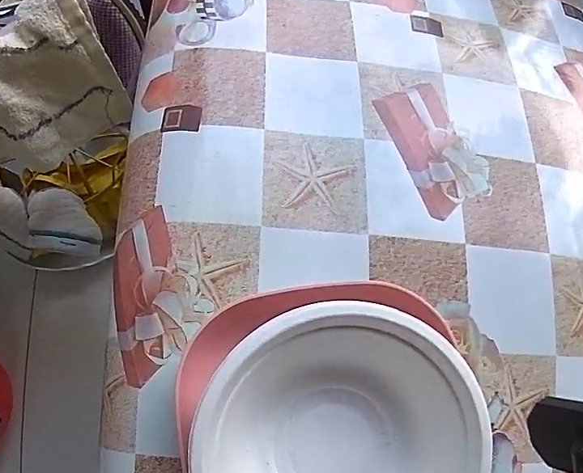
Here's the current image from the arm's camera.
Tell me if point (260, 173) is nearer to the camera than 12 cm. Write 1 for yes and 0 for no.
0
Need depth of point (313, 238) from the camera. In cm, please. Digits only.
29.2
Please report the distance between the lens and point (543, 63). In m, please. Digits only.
0.360
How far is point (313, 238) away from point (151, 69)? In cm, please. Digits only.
17.0
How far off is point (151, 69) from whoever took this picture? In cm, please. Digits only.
33.3
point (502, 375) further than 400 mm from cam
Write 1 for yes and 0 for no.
0
